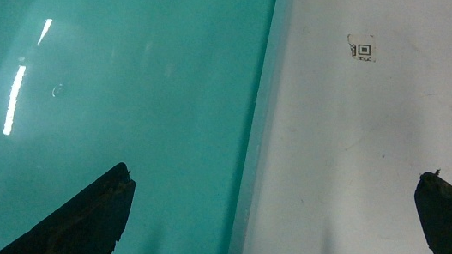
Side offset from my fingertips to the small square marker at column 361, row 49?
That's 6.7 centimetres right.
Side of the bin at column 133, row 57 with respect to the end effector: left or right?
Left, I think.
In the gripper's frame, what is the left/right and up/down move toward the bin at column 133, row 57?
It's 8.8 centimetres left and 2.6 centimetres down.
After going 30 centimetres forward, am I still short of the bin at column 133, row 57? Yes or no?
no
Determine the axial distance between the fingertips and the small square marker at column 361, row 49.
About 13.4 centimetres, forward only.
